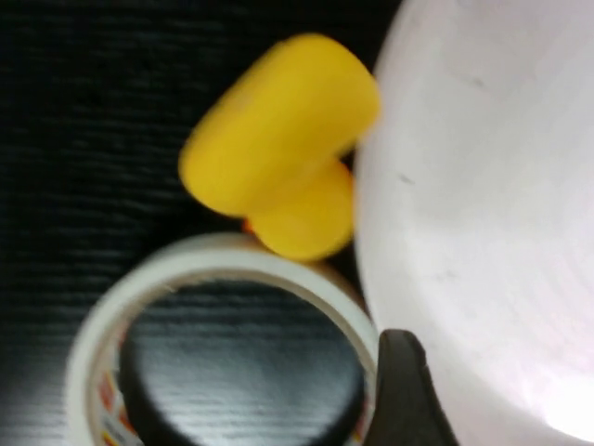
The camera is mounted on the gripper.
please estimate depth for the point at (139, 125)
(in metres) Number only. 0.158
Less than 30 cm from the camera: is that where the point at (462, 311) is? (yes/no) yes
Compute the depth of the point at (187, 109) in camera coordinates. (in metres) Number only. 0.156
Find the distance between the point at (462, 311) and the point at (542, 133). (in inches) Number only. 2.2
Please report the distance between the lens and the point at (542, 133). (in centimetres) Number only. 15.7
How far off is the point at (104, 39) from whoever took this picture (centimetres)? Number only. 15.3
